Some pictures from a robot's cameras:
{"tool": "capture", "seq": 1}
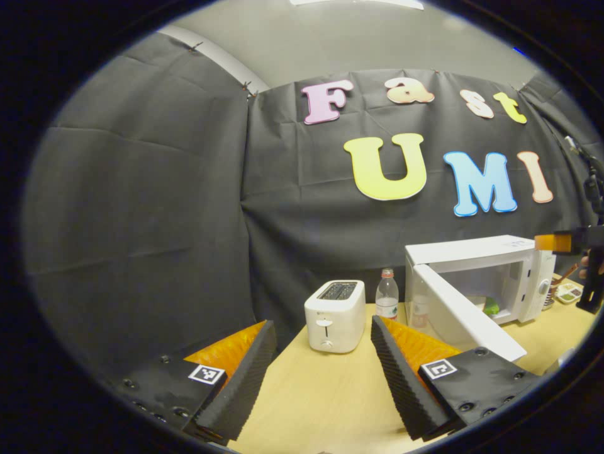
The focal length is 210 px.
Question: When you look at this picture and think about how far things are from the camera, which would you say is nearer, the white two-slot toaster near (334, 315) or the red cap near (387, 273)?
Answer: white two-slot toaster

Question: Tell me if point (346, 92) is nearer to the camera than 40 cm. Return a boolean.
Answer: false

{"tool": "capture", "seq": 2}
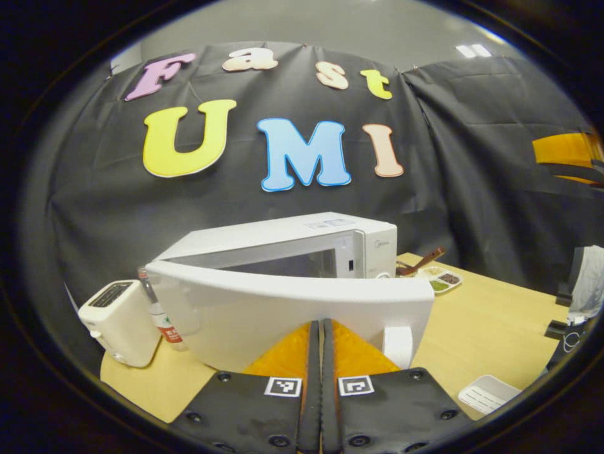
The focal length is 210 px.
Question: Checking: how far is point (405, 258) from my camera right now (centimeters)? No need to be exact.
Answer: 78

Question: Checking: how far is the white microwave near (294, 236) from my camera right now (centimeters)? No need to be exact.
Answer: 33

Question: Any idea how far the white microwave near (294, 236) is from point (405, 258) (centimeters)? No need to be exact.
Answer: 65

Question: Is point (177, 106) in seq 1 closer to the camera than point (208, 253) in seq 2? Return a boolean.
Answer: false

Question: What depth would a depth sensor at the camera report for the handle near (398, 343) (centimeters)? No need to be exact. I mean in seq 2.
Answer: 11

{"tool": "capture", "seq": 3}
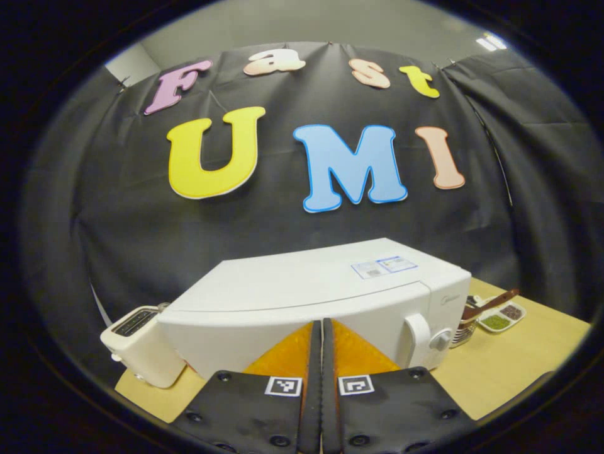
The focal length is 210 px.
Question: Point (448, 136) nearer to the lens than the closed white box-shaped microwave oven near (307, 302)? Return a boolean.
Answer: false

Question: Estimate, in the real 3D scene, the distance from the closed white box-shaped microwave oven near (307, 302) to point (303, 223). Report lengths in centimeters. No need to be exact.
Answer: 38

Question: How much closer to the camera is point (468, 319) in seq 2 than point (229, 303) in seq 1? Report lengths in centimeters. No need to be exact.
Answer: 40

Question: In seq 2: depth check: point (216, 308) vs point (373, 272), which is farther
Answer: point (373, 272)

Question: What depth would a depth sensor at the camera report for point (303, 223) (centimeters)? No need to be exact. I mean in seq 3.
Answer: 58

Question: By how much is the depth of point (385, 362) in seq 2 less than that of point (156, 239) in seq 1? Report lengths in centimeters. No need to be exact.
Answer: 45

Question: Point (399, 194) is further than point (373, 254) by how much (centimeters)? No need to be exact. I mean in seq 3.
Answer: 25

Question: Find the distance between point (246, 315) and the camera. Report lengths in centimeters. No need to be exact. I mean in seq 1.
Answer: 78

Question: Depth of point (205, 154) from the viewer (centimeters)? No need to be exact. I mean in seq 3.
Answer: 54

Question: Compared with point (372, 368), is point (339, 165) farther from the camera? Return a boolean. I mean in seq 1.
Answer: true

